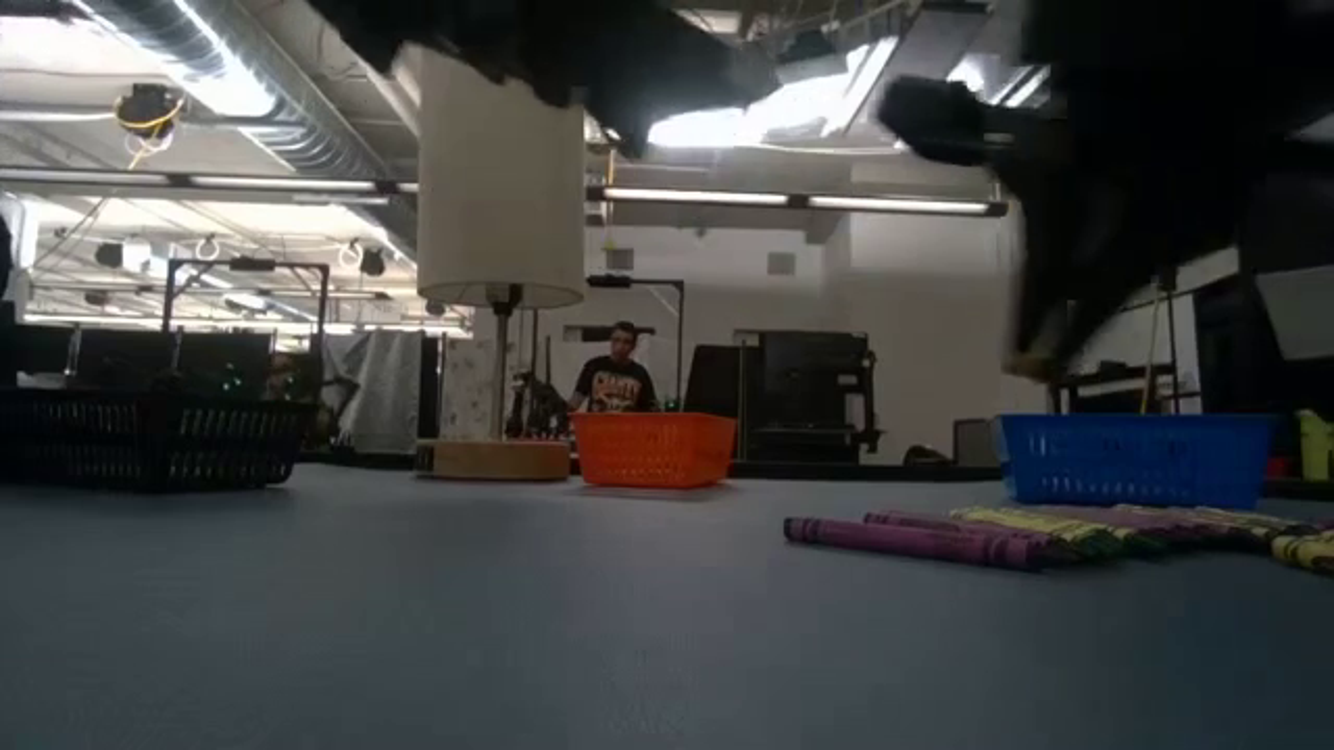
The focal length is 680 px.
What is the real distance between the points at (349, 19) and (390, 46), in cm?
2.7
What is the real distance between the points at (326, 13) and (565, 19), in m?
0.190
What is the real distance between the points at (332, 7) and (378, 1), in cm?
5.1
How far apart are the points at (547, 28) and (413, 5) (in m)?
0.104
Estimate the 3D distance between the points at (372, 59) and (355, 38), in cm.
1.5
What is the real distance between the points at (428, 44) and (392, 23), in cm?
2.1
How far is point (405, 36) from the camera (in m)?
0.361
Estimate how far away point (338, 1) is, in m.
0.375
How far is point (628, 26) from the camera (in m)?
0.289
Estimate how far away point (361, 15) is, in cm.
35.4
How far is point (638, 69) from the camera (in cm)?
29.1
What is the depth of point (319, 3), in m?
0.376
